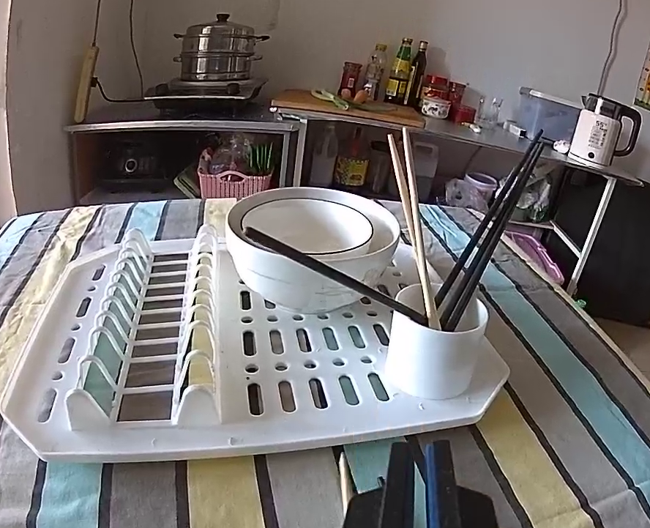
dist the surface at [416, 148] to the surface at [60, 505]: 1.54 m.
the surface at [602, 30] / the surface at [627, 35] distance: 0.13 m.
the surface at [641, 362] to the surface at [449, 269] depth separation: 1.01 m.
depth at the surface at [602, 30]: 1.39 m.
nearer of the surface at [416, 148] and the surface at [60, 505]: The surface at [60, 505].
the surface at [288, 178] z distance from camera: 1.31 m.
